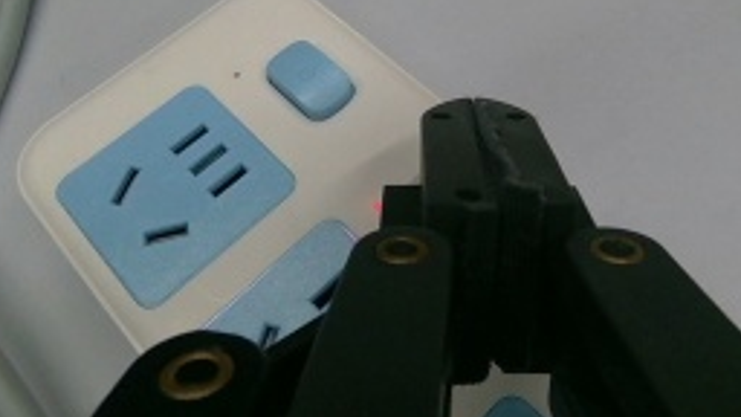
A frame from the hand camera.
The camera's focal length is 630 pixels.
Planning a pinch grasp: is the blue switch near (308, 76) narrower than the 0.9 inches finger gap? (yes/no)
Yes
camera to the blue switch near (308, 76) distance pls
Use inches.
4.9
Range to the power strip near (163, 195)? Use inches.
4.6
